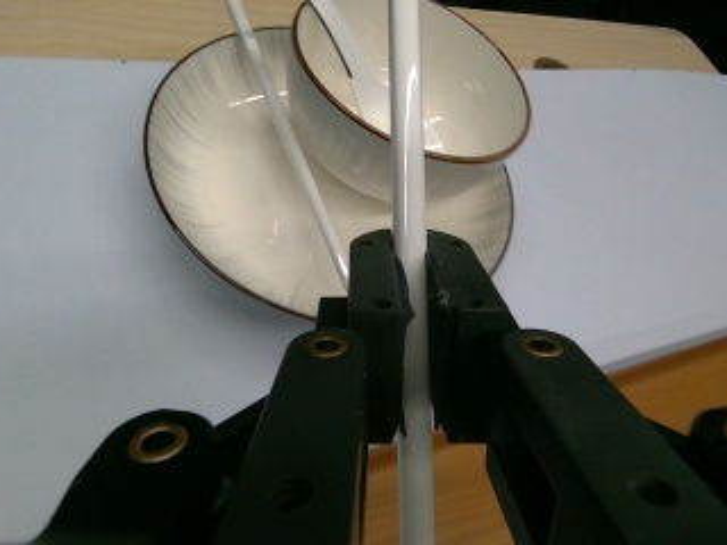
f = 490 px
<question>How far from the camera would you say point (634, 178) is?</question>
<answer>13.8 in.</answer>
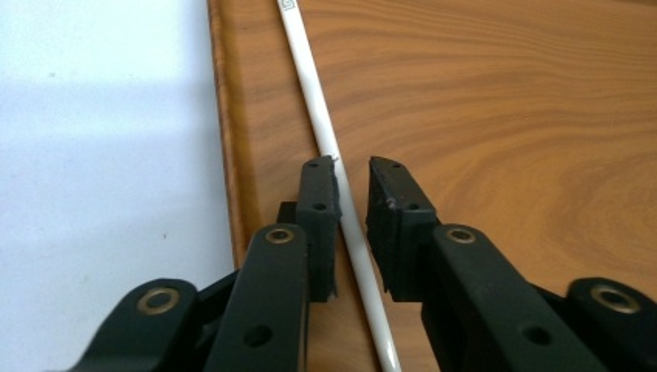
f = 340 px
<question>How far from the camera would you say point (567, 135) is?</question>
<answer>6.2 in.</answer>
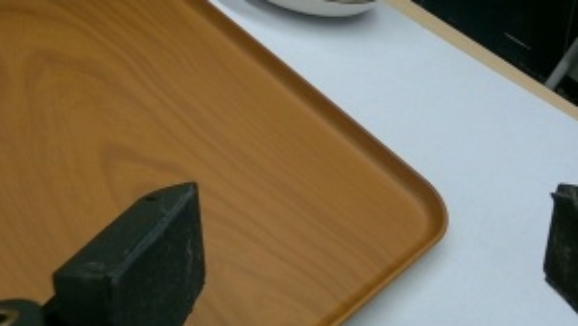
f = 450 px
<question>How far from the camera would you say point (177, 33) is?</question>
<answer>14.0 in.</answer>
